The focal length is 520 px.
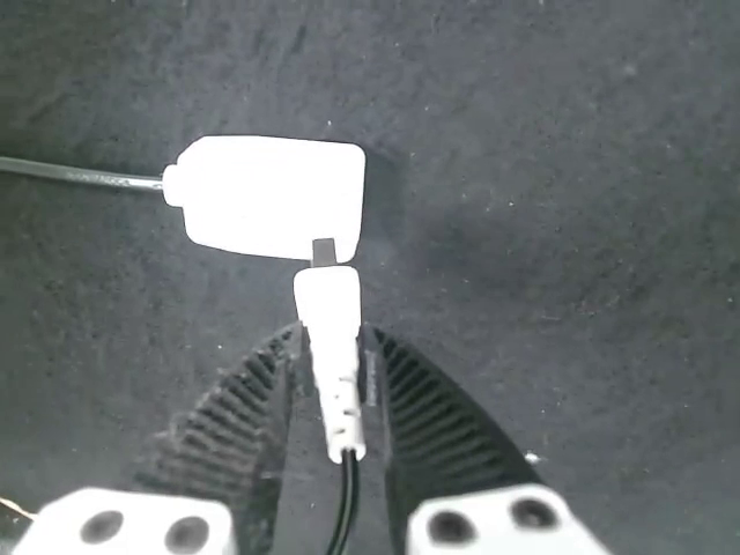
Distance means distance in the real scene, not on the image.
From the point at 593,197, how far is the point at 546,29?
0.163ft

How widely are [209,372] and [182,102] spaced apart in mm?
101

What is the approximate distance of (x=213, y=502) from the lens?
0.261 feet

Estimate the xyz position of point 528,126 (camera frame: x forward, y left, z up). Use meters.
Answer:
(0.146, -0.046, 0.040)

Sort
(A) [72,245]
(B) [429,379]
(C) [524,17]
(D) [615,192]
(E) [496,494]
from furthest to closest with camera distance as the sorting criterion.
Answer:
1. (A) [72,245]
2. (D) [615,192]
3. (C) [524,17]
4. (B) [429,379]
5. (E) [496,494]

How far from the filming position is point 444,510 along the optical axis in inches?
3.02

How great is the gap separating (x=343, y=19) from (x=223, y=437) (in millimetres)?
105

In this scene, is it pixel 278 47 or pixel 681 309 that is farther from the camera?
pixel 681 309

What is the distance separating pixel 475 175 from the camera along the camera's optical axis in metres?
0.154

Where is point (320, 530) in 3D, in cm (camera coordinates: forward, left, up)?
(24.5, 2.0, -12.1)

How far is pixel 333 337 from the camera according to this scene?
126mm

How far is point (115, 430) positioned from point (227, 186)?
0.139 metres

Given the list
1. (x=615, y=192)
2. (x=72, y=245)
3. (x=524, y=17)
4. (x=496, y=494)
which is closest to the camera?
(x=496, y=494)

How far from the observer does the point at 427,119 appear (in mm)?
147

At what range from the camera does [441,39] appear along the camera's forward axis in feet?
0.449

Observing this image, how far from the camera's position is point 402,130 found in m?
0.149

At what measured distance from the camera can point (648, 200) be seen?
0.154 m

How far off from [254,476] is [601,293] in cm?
13.0

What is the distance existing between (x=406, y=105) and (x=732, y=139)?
0.295 feet

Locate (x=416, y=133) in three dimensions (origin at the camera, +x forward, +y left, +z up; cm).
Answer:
(14.9, -1.5, 3.9)

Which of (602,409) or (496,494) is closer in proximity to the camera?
(496,494)

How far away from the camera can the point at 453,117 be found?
14.6cm

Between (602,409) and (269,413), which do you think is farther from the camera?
(602,409)
